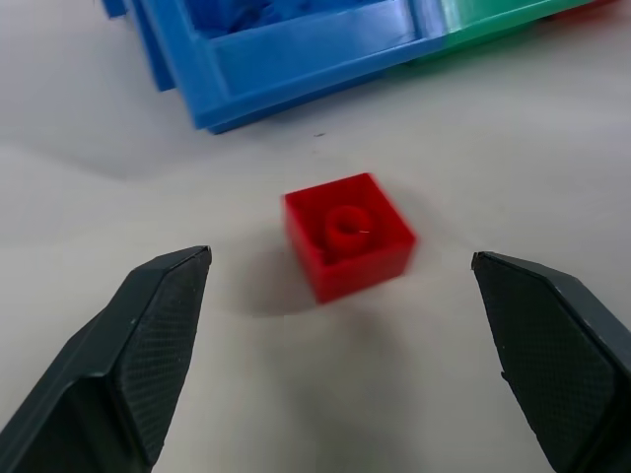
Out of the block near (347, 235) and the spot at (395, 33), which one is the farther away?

The spot at (395, 33).

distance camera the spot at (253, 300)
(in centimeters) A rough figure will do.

About 13cm.

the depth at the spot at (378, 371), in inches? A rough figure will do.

About 4in.

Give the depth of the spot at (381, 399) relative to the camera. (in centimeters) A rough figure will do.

About 11cm.

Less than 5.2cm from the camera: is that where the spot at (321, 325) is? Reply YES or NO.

NO.

